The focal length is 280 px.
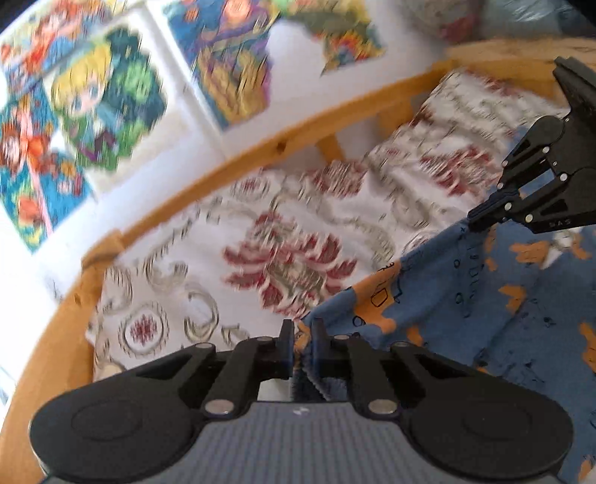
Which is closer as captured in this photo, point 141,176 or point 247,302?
point 247,302

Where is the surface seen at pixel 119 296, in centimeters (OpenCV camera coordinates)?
(-23.8, 6.9, 30.9)

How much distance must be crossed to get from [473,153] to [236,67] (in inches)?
20.53

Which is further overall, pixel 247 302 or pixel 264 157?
pixel 264 157

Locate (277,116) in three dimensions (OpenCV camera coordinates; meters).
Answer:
(-0.048, -0.289, 0.595)

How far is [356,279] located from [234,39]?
579 mm

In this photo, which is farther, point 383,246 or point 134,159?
point 134,159

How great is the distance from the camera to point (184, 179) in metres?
0.558

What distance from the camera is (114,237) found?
471 mm

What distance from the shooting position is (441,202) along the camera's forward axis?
0.377 meters

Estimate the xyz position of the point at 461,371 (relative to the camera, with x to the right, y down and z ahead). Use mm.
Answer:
(49, 38, 66)

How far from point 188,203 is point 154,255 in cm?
19.6

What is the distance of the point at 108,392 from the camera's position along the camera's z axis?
0.053m

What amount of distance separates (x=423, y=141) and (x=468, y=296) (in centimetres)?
42.8

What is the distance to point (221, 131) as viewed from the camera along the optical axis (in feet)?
1.836

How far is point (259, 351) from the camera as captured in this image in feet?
0.302

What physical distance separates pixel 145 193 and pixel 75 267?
0.836 feet

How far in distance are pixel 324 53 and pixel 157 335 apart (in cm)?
69.4

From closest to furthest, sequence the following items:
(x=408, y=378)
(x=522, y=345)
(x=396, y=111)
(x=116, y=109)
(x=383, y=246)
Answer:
(x=408, y=378) < (x=522, y=345) < (x=383, y=246) < (x=116, y=109) < (x=396, y=111)

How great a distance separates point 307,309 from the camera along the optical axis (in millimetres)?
291

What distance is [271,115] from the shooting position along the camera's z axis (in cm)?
58.9

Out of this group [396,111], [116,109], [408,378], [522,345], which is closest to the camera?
[408,378]

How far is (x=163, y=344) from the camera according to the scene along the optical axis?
23.6 cm
